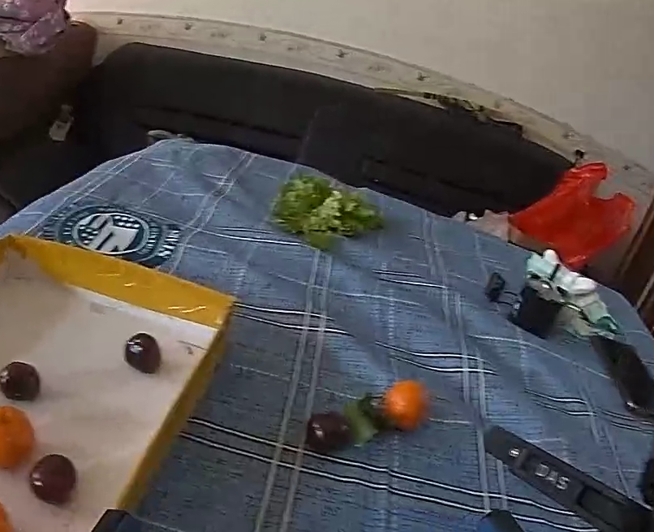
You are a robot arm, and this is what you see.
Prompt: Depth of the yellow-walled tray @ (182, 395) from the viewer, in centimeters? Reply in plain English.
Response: Seen from the camera, the yellow-walled tray @ (182, 395) lies at a depth of 28 centimeters.

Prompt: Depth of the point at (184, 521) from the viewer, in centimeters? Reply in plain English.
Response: Seen from the camera, the point at (184, 521) lies at a depth of 24 centimeters.

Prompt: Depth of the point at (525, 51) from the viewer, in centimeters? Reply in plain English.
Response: Seen from the camera, the point at (525, 51) lies at a depth of 165 centimeters.

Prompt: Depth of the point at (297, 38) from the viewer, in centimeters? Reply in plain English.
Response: Seen from the camera, the point at (297, 38) lies at a depth of 171 centimeters.

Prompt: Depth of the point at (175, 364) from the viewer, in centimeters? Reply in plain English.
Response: Seen from the camera, the point at (175, 364) lies at a depth of 35 centimeters.

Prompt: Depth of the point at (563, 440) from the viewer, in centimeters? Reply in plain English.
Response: Seen from the camera, the point at (563, 440) lies at a depth of 38 centimeters.

